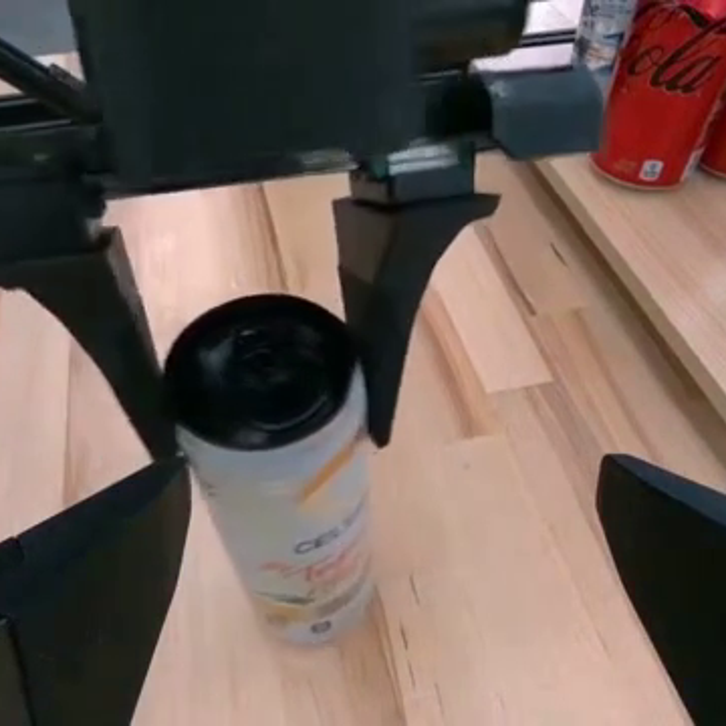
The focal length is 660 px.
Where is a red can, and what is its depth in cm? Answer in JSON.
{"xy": [692, 33], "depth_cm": 33.7}
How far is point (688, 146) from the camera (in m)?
0.385
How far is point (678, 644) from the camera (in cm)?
8.5
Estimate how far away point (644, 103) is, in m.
0.374
